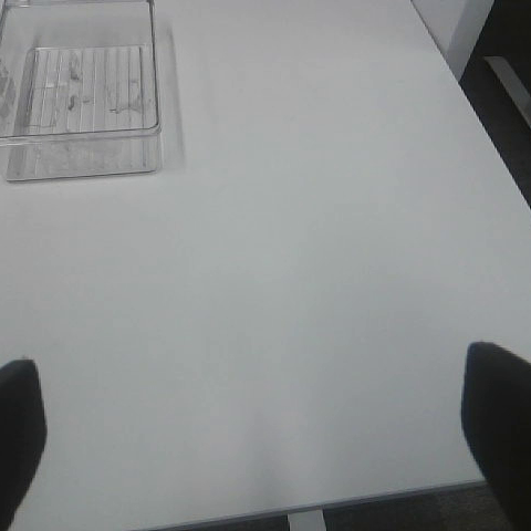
- What is the distance between the camera and the tray at x=74, y=89? Reply in plain English.
- Somewhere near 50.2 centimetres.
- The tray at x=74, y=89, left or right of the fingertips, and how much? Reply in plain English.
- From here, 14.5 centimetres to the left.
- image from the wrist: is it up or down to get on the tray at x=74, y=89
Reply in plain English.
- It's up.
